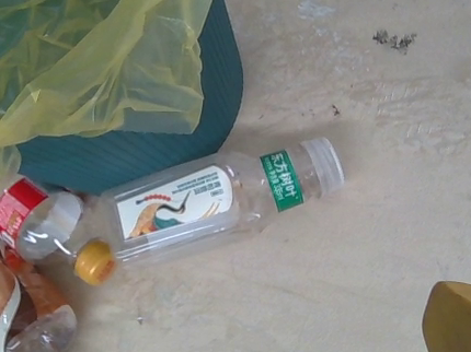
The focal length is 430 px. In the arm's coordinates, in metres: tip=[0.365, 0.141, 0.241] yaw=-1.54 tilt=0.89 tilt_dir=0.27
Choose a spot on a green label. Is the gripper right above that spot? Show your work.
Green label: at (285, 184)
Going straight down, the gripper lands at: (304, 315)
Offset right in the image ≈ -0.003 m
Offset up in the image ≈ 0.080 m
Image right, in the arm's axes = (cos(yaw), sin(yaw)) = (cos(-1.54), sin(-1.54)) = (0.031, -1.000)
Image up, in the arm's axes = (-sin(yaw), cos(yaw)) = (1.000, 0.031)
Move = offset right · image right + offset up · image up = -0.003 · (0.031, -1.000) + 0.080 · (1.000, 0.031) = (0.080, 0.005) m
New position = tip + move = (0.365, 0.141) + (0.080, 0.005) = (0.445, 0.146) m
Distance to move = √(0.080² + 0.005²) = 0.080 m
Lined up (within 0.02 m)? 0.080 ≥ 0.02, so no
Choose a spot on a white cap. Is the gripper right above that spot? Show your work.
White cap: at (321, 151)
Going straight down, the gripper lands at: (304, 315)
Offset right in the image ≈ 0.022 m
Offset up in the image ≈ 0.103 m
Image right, in the arm's axes = (cos(yaw), sin(yaw)) = (cos(-1.54), sin(-1.54)) = (0.031, -1.000)
Image up, in the arm's axes = (-sin(yaw), cos(yaw)) = (1.000, 0.031)
Move = offset right · image right + offset up · image up = 0.022 · (0.031, -1.000) + 0.103 · (1.000, 0.031) = (0.104, -0.019) m
New position = tip + move = (0.365, 0.141) + (0.104, -0.019) = (0.469, 0.122) m
Distance to move = √(0.104² + (-0.019)²) = 0.106 m
Lined up (within 0.02 m)? 0.106 ≥ 0.02, so no
